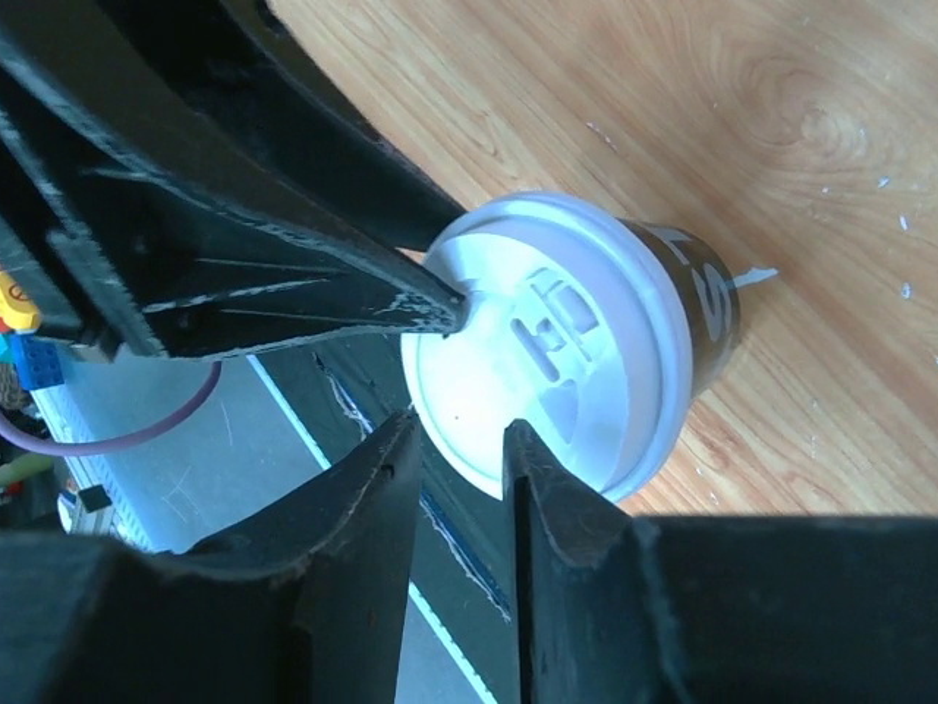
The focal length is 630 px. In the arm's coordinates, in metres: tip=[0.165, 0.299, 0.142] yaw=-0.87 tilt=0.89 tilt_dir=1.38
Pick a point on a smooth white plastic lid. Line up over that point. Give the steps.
Smooth white plastic lid: pixel (566, 358)
Going straight down, the gripper lands at: (519, 399)
Error right in the picture ≈ 0.014 m
Error up in the picture ≈ 0.014 m
Picture right, in the arm's axes = (cos(yaw), sin(yaw)) = (cos(-0.87), sin(-0.87)) = (0.645, -0.764)
Picture up, in the arm's axes = (-sin(yaw), cos(yaw)) = (0.764, 0.645)
Move = error right × picture right + error up × picture up = 0.014 × (0.645, -0.764) + 0.014 × (0.764, 0.645) = (0.020, -0.002) m
Target = tip + move = (0.165, 0.299) + (0.020, -0.002) = (0.185, 0.297) m
Distance to move = √(0.020² + (-0.002)²) = 0.02010 m
Lined up before moving (within 0.02 m)? 0.02010 ≥ 0.02, so no
